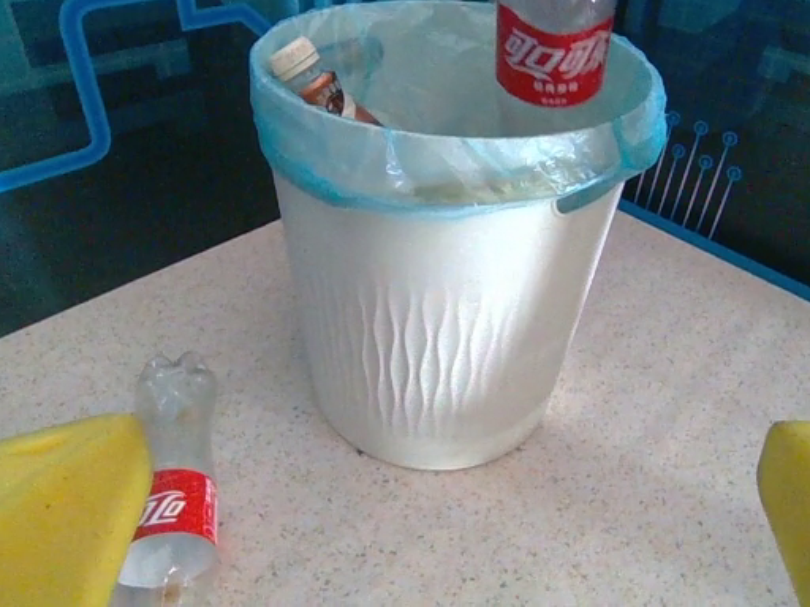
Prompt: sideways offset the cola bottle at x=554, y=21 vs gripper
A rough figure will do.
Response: Right: 5 centimeters

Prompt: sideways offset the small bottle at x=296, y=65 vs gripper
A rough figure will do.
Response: Left: 10 centimeters

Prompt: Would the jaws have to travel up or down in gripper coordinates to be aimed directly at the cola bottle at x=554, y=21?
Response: Up

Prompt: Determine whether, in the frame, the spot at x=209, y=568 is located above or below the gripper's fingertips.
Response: Below

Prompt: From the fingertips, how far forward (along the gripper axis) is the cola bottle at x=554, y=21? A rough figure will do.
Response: ~24 centimeters

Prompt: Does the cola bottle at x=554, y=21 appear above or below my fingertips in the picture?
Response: Above

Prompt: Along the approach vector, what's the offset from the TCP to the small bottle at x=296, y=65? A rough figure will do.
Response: ~33 centimeters

